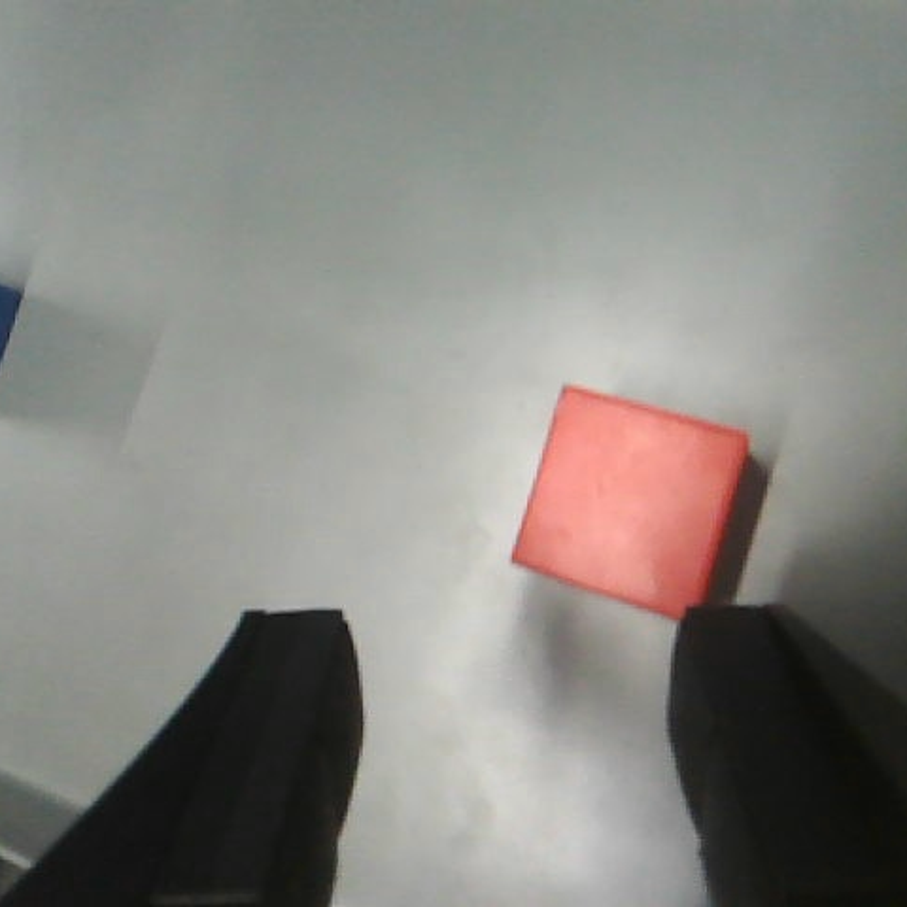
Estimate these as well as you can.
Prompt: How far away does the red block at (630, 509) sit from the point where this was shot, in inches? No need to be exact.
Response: 7 inches

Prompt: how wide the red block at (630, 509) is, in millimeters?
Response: 34 millimeters

